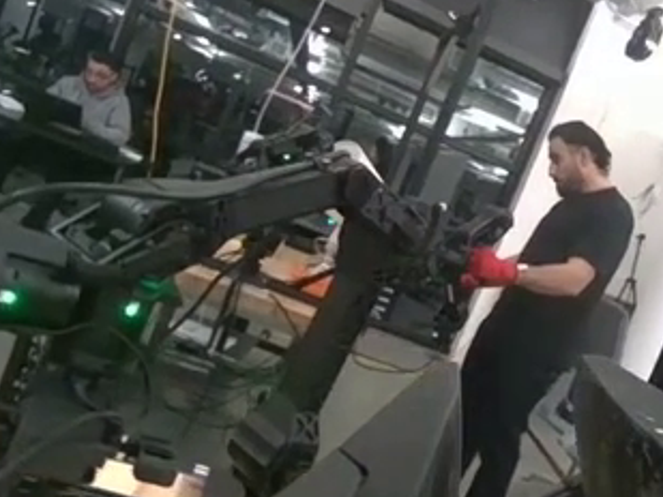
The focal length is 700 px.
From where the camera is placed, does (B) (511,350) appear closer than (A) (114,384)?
No

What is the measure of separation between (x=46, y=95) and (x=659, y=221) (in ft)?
13.022

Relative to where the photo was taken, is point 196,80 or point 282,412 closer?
point 282,412

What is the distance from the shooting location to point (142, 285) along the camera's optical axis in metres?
0.537

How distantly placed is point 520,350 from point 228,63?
2955 mm

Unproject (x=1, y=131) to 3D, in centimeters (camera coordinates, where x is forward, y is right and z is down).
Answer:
(436.6, -183.9, -66.0)

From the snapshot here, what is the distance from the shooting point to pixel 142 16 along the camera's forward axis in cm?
447.6

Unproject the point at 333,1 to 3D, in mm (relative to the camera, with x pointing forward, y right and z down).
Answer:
(4569, 33, -1588)

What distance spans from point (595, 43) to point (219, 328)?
322.9 centimetres

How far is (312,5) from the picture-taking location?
4.547m

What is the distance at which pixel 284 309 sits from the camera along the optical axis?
77.66 inches

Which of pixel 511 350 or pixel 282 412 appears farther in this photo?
pixel 511 350

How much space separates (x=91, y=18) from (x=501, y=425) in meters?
3.488

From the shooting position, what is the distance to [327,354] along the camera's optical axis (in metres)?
0.699

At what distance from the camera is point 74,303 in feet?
1.700

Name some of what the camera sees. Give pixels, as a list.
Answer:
- person (546, 303)

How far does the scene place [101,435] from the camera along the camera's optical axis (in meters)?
0.514

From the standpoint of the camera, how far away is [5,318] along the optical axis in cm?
48.7
